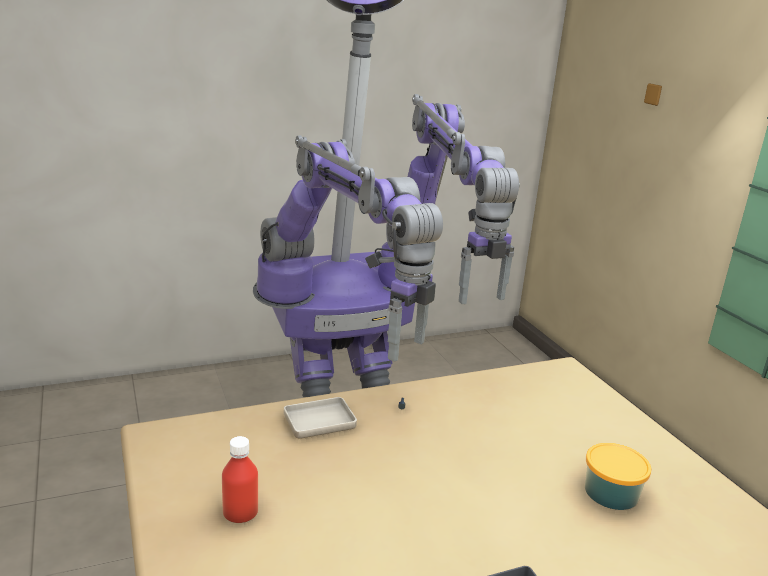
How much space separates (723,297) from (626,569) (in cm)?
171.5

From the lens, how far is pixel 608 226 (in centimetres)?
304.2

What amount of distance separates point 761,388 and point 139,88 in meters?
2.46

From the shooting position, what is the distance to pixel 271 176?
9.720 feet

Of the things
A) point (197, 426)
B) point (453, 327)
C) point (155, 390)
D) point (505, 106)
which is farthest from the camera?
point (453, 327)

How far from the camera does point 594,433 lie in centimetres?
136.3

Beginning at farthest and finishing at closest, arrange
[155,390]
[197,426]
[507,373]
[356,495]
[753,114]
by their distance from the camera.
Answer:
[155,390]
[753,114]
[507,373]
[197,426]
[356,495]

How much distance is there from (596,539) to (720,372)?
171.0 cm

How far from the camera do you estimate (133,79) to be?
262.1 cm

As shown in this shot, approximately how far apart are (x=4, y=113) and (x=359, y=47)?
4.970 ft

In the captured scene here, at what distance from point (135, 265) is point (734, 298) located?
7.456ft

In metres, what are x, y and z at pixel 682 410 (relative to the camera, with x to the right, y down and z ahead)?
(1.156, 0.474, 2.742)

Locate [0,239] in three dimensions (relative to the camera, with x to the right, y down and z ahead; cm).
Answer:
(-144.1, -18.2, 266.2)

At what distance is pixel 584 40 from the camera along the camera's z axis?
3.08m

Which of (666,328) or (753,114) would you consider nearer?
(753,114)

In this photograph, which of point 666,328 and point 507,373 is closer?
point 507,373

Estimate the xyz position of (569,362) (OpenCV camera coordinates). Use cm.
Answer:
(42.5, 17.1, 162.3)

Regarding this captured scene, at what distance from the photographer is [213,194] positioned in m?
2.90

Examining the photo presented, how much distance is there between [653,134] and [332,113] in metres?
1.28

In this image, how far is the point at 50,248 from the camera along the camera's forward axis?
107.95 inches

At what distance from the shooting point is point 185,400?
290.9 cm

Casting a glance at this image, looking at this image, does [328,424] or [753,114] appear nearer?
[328,424]

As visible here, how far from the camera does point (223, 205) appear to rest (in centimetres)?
293.4
